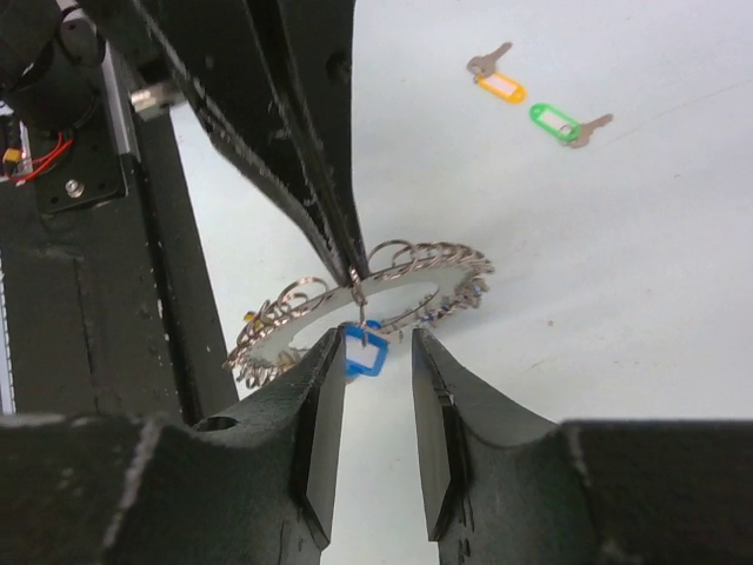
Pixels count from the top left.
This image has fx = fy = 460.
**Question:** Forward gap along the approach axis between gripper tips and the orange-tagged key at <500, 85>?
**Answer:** 33.4 centimeters

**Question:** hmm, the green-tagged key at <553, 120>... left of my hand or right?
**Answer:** Right

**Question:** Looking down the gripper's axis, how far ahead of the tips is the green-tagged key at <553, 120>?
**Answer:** 29.8 centimeters

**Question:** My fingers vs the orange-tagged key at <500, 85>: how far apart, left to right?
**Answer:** Right 11.2 centimeters

